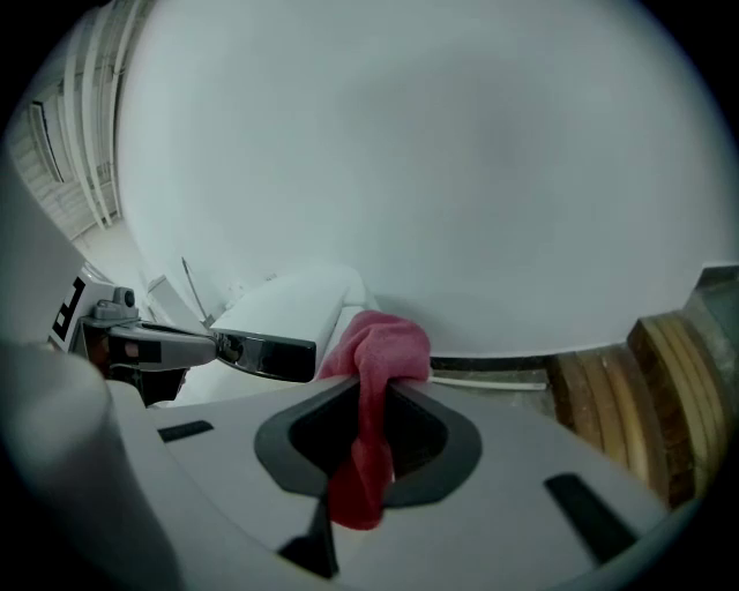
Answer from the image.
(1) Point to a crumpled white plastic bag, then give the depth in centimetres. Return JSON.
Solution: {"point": null, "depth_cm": null}
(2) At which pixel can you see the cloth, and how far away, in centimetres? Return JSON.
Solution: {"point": [377, 346], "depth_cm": 10.4}
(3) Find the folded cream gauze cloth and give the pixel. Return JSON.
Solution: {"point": null}
